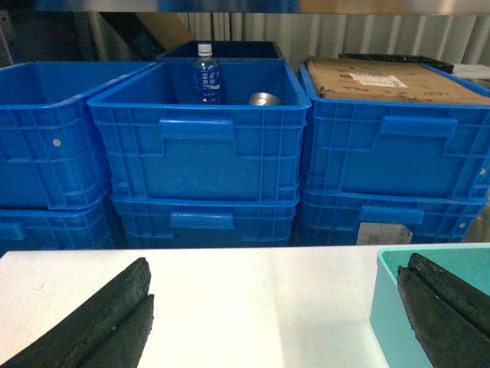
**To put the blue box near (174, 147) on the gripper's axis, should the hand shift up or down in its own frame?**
Move down.

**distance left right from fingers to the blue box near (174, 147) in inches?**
Looks like 4.8 in to the left.

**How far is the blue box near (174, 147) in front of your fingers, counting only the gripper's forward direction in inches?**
The blue box near (174, 147): 13.9 in.

